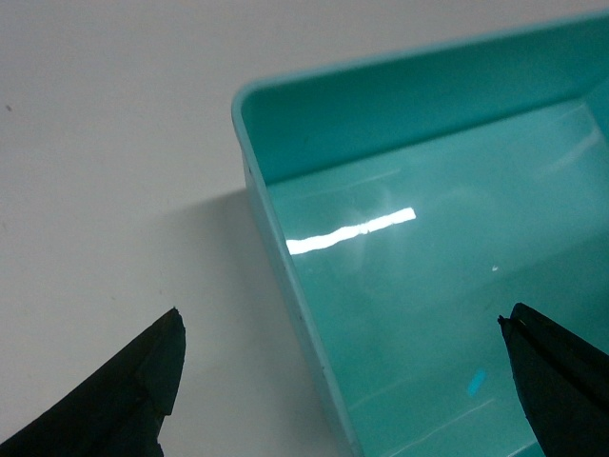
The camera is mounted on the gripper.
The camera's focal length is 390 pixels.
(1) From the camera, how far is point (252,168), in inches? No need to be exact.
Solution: About 6 in
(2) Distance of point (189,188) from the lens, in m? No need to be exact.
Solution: About 0.23 m
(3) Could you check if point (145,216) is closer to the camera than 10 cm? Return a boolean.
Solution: False
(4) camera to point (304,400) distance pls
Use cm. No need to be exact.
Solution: About 22 cm
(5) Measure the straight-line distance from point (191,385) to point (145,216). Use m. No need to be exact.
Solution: About 0.10 m
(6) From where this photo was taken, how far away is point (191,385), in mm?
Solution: About 211 mm
